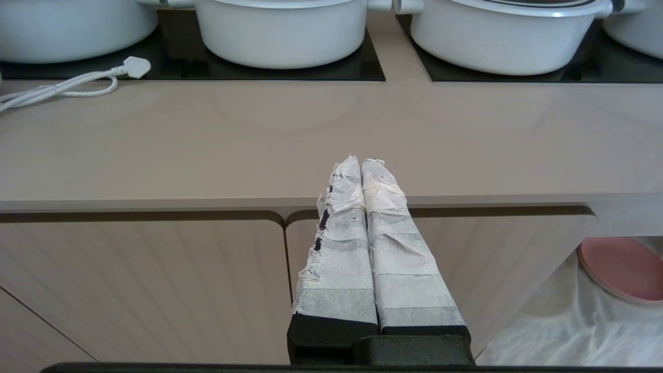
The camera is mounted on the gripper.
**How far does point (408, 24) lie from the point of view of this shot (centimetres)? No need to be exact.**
roughly 73 cm

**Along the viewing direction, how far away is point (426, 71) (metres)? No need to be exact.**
roughly 0.58 m

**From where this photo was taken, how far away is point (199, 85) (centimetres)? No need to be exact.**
roughly 51 cm

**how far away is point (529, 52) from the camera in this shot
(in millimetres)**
roughly 546 mm

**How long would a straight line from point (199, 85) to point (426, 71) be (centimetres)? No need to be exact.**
roughly 38 cm

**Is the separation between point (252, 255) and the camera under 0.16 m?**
no

